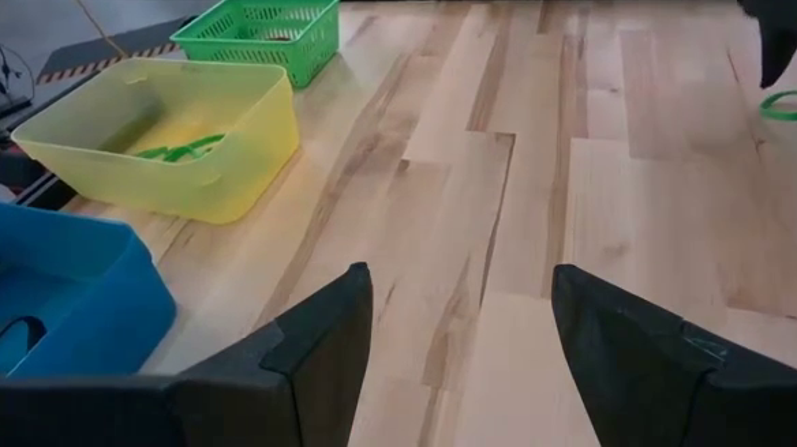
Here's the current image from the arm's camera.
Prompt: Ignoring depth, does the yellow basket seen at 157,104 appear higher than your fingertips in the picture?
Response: yes

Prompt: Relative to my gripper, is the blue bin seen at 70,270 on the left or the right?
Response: left

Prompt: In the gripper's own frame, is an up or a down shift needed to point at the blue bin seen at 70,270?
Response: down

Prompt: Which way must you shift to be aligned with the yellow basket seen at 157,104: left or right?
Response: left

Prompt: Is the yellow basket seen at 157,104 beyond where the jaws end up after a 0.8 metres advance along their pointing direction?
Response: no

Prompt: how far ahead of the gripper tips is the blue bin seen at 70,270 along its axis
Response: 17 centimetres

